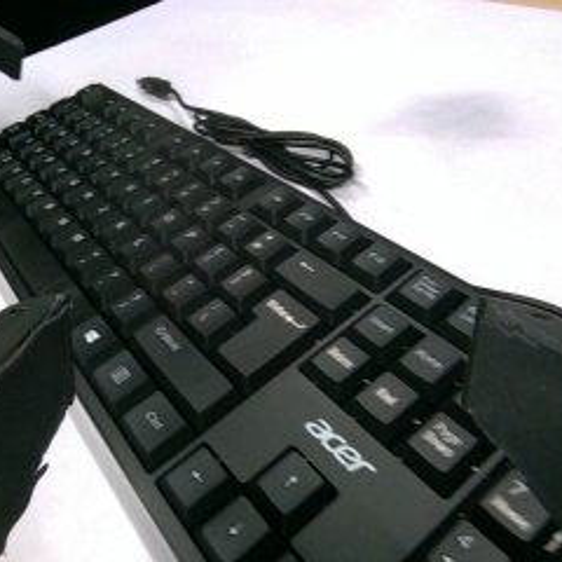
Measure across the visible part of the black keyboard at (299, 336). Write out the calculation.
True span ≈ 12.7 cm
Opposite edges: (113, 449), (425, 260)
Span in the image = √((425 - 113)² + (449 - 260)²) = 365 px
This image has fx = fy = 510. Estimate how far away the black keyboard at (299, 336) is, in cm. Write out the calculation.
Depth = focal length · true span / span in the image = 510 · 12.7 / 365 = 17.7 cm
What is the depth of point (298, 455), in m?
0.144
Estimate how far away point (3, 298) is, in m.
0.250
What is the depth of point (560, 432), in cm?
7.2
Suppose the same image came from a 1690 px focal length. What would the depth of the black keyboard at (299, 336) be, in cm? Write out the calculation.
Depth = focal length · true span / span in the image = 1690 · 12.7 / 365 = 58.8 cm
